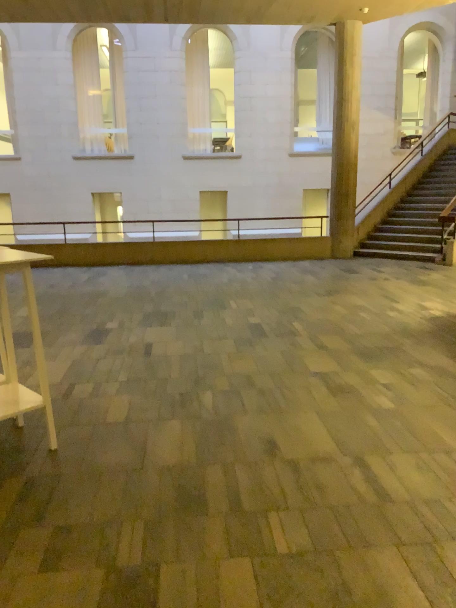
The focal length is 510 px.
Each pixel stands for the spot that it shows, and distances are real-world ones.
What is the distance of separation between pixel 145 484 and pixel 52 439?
712 mm

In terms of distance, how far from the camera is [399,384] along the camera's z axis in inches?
156

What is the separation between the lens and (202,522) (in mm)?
2379

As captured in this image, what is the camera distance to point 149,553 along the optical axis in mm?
2182

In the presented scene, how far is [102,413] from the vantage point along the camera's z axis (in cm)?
354

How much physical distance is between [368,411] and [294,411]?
1.66 ft

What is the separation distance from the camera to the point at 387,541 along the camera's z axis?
2.23m

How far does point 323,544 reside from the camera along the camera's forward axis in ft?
7.30

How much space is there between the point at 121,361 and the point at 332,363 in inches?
73.7

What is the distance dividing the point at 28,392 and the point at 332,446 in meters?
1.90

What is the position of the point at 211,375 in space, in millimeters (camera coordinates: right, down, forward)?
(-130, 648, 4223)

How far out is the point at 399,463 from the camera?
2.86m

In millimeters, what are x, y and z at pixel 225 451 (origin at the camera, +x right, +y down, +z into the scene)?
(-8, 916, 3023)

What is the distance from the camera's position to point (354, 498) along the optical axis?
2.54 metres

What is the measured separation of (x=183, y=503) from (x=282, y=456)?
0.70 m

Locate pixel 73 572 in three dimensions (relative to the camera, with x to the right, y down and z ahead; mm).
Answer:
(-627, 1124, 2076)

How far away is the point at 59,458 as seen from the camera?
295 cm
